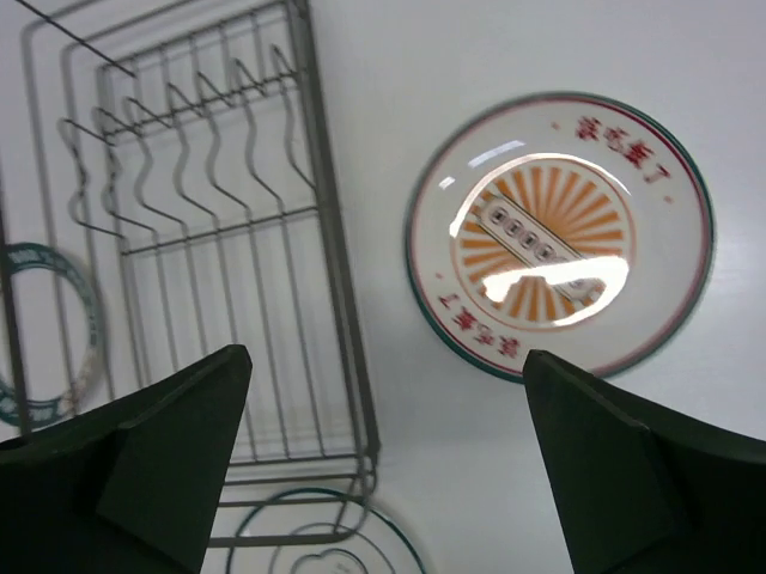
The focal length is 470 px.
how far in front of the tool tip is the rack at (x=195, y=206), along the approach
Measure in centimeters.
24.9 cm

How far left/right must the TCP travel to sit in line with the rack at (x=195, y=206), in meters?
left 0.167 m

